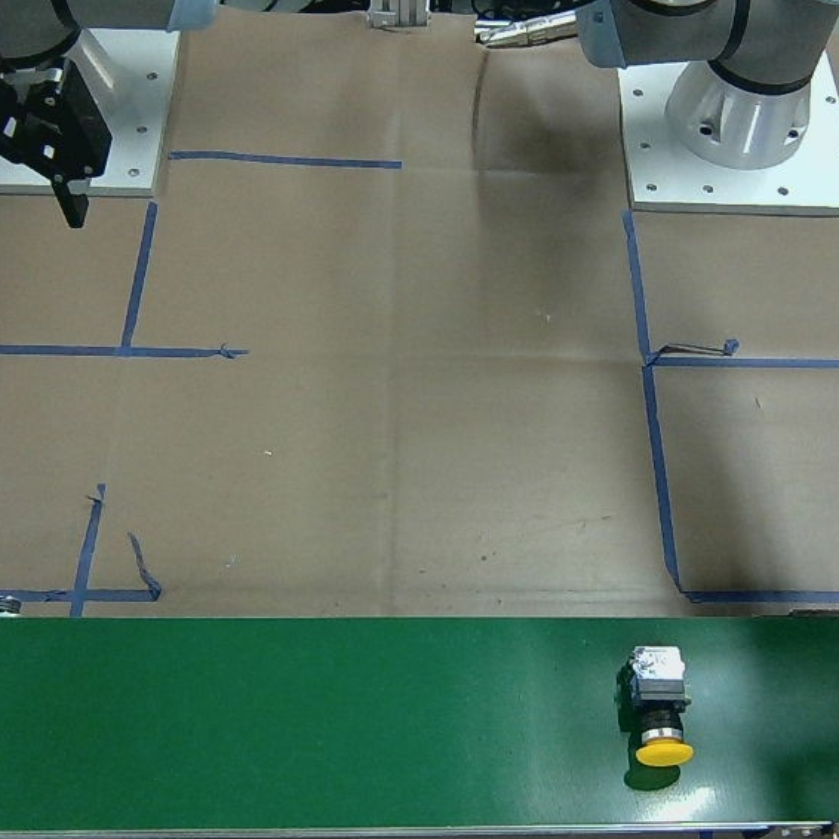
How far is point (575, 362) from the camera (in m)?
0.98
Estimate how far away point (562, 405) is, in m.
0.95
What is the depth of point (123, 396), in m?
0.94
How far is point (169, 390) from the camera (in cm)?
94.5
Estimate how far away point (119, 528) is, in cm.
87.4
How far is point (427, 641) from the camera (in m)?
0.77
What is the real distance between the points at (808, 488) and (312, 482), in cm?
44.3
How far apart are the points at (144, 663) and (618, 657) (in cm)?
34.6
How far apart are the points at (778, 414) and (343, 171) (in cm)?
51.1
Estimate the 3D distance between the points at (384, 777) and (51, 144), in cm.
45.6
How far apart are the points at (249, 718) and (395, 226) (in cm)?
52.9
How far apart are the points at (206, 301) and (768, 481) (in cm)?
55.3
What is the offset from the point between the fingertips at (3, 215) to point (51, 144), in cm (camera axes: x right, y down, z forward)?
4.4, -3.0, -3.9
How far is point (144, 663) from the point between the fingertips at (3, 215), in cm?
32.7
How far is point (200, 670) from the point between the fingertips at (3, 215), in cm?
33.9
